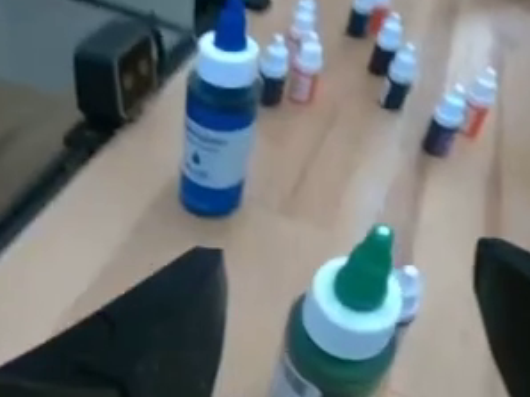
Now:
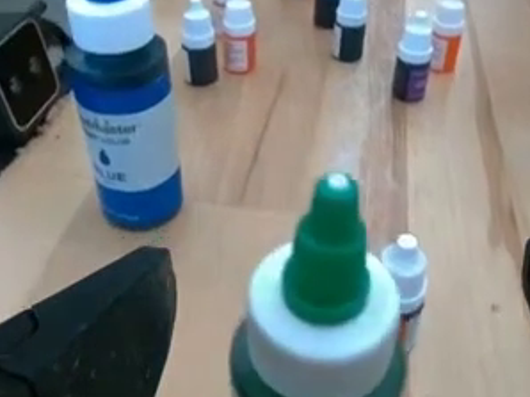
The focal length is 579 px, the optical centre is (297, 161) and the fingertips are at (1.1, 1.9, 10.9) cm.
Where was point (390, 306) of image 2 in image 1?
[395, 311]
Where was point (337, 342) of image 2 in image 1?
[359, 321]
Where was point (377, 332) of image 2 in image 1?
[385, 322]
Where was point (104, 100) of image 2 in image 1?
[208, 117]
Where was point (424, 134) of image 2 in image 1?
[441, 186]
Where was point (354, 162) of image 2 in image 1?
[380, 198]
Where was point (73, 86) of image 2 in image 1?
[188, 102]
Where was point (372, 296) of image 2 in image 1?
[387, 301]
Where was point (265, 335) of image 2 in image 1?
[317, 305]
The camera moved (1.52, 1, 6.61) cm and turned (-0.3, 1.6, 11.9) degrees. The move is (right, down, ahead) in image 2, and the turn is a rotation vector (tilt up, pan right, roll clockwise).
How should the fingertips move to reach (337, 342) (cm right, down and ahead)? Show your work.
Match in image 1: (359, 321)
Lens distortion: small
Without the rotation = (359, 321) rotated by (0.3, -1.6, -11.9) degrees = (374, 303)
Parallax in y = 303 - 342 = -39 px
Pixels from centre = 303 - 161 = 142 px
Depth = (focal length * move down - pixels from centre * move ahead) / parallax = (579 * 1 - 142 * 6.61) / (-39) = (579 - 938.62) / (-39) = -359.62 / (-39) = 9.2 cm
Right of the camera = (x - centre x) * depth / focal length = (337 - 297) * 9.2 / 579 = 0.6 cm
Down from the camera = (y - centre y) * depth / focal length = (342 - 161) * 9.2 / 579 = 2.9 cm
From the fingertips = (right, down, depth) - fingertips = (0.6, 2.9, 9.2) - (1.1, 1.9, 10.9) = (-0.5, 1.0, -1.7) cm
Between the fingers? yes
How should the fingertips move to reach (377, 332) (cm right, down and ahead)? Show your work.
Match in image 1: (385, 322)
Lens distortion: small, but the parallax is too slight for a reliable depth
Depth: about 9.6 cm
Right of the camera = (x - centre x) * depth / focal length = (377 - 297) * 9.6 / 579 = 1.3 cm
Down from the camera = (y - centre y) * depth / focal length = (332 - 161) * 9.6 / 579 = 2.8 cm
From the fingertips = (right, down, depth) - fingertips = (1.3, 2.8, 9.6) - (1.1, 1.9, 10.9) = (0.2, 0.9, -1.3) cm
Between the fingers? yes
